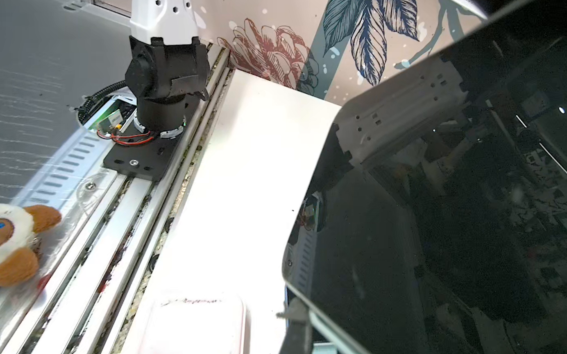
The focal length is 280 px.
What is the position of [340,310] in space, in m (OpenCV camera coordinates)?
(0.013, 0.027, 0.062)

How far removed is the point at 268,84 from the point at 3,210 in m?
0.473

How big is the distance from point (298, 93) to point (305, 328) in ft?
2.070

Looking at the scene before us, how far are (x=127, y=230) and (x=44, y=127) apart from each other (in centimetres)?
18.6

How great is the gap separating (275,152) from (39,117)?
32.7 centimetres

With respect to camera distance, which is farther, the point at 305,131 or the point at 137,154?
the point at 305,131

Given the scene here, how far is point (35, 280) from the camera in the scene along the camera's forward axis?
312 millimetres

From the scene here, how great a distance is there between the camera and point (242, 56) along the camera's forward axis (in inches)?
27.60

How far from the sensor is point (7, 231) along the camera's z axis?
29.7 cm

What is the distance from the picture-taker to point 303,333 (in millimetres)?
78

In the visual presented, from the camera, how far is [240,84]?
2.019 ft

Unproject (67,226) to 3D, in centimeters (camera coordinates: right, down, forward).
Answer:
(-23.0, 4.7, 34.8)

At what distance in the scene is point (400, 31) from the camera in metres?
0.621

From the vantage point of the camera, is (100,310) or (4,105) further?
(4,105)

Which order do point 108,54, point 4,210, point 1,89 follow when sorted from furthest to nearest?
point 108,54, point 1,89, point 4,210

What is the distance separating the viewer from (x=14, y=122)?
0.406 metres

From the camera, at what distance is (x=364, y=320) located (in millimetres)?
58
